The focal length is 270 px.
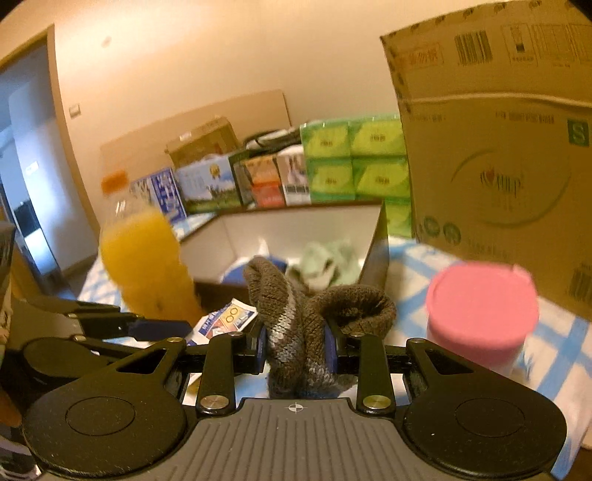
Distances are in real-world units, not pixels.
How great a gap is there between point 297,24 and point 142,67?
104.0cm

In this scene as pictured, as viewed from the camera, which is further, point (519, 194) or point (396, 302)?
point (396, 302)

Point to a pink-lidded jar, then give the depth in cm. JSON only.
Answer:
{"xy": [481, 315], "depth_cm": 14.9}

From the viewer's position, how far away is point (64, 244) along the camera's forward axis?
2.268 m

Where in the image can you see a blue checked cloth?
[562, 340]

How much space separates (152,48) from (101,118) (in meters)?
0.583

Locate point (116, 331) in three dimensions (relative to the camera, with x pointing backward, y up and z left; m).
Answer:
(-0.172, -0.057, 0.135)

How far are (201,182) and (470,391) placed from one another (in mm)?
1045

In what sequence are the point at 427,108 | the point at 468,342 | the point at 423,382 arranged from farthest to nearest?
the point at 427,108, the point at 468,342, the point at 423,382

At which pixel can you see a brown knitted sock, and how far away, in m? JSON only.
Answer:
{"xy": [296, 333], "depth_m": 0.117}

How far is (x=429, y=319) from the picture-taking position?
169 millimetres

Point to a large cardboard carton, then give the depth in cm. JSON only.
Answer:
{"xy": [500, 159], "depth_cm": 27.4}

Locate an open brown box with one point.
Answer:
(374, 255)

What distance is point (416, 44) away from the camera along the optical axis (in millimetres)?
296

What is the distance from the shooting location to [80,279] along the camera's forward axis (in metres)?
2.248

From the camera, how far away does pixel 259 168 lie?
2.761 feet

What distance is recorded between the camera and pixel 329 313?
132mm

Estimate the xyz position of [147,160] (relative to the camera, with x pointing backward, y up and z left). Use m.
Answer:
(-1.505, 0.605, 0.939)

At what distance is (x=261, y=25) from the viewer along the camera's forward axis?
4.886 ft

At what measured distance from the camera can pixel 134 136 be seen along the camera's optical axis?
1429 mm

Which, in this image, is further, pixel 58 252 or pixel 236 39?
pixel 58 252

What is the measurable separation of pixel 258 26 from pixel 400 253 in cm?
199.7
